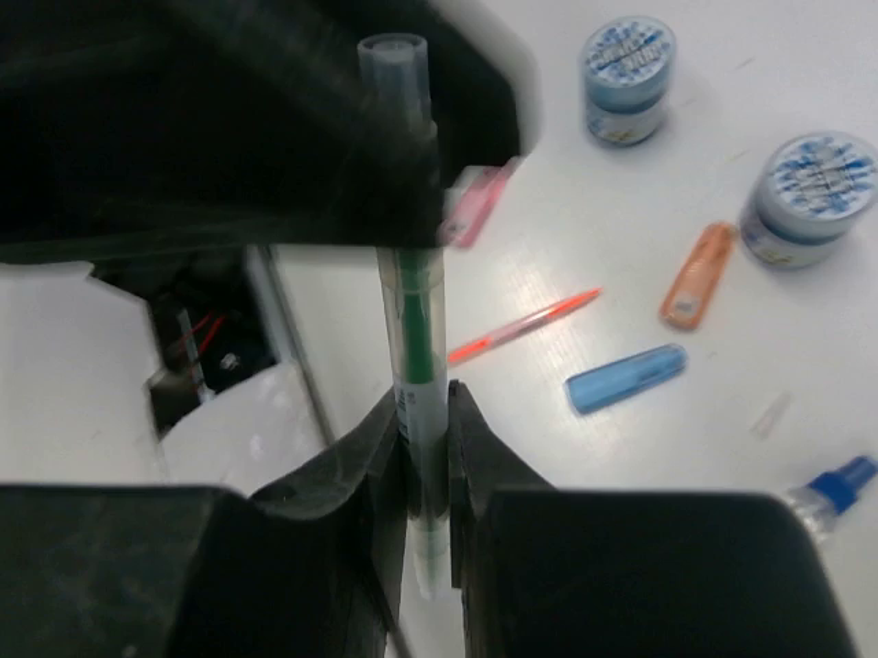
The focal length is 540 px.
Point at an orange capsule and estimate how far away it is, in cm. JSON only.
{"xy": [683, 307], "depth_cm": 37.7}
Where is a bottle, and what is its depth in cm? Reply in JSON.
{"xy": [827, 496], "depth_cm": 31.5}
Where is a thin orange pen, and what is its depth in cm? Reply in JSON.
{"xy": [543, 315], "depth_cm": 41.2}
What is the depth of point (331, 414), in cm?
43.7
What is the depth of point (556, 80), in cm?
47.4
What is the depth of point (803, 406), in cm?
35.2
